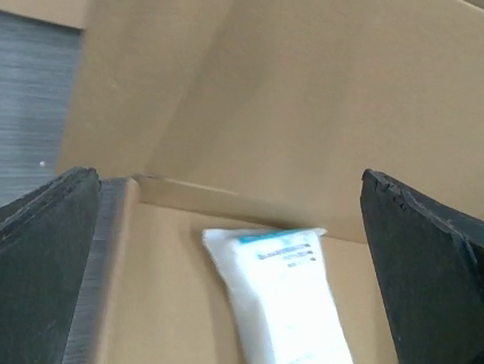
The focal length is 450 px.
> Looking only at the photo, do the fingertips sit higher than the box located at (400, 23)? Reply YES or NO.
NO
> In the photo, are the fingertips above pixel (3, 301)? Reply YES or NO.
YES
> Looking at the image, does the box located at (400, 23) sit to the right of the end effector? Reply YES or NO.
YES
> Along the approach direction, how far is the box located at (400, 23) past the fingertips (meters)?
0.069 m
